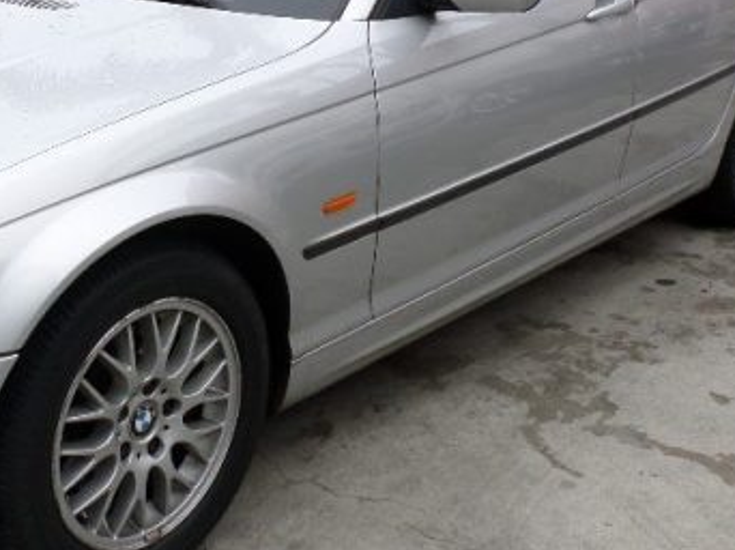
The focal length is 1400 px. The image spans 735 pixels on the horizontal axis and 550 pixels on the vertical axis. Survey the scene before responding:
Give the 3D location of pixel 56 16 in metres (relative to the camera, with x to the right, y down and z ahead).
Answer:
(-0.70, -0.58, 3.08)

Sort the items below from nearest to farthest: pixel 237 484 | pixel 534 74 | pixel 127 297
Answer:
pixel 127 297 < pixel 237 484 < pixel 534 74

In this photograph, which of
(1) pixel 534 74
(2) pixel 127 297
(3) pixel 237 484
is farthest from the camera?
(1) pixel 534 74

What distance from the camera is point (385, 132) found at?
312 cm

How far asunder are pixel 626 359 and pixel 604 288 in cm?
54

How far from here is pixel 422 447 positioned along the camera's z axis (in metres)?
3.49

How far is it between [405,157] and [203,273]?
0.68 metres

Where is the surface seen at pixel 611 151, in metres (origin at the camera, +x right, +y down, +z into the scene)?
(0.68, -0.35, 4.01)

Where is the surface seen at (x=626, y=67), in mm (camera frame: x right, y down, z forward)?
(715, -580, 3971)

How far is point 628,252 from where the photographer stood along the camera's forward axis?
15.9 ft

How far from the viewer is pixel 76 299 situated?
2.50m

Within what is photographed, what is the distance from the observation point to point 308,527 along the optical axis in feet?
10.2

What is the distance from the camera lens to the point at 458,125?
11.0ft

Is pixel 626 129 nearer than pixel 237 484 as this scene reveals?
No

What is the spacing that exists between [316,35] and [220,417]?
85 cm

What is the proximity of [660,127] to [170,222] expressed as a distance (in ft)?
6.70

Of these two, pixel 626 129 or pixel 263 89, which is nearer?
pixel 263 89

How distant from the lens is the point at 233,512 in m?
3.15

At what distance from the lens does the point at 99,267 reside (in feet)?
8.33

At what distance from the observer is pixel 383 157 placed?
313 centimetres

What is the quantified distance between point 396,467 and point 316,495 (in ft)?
0.78

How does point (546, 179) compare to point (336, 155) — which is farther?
point (546, 179)

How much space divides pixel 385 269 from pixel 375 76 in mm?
453
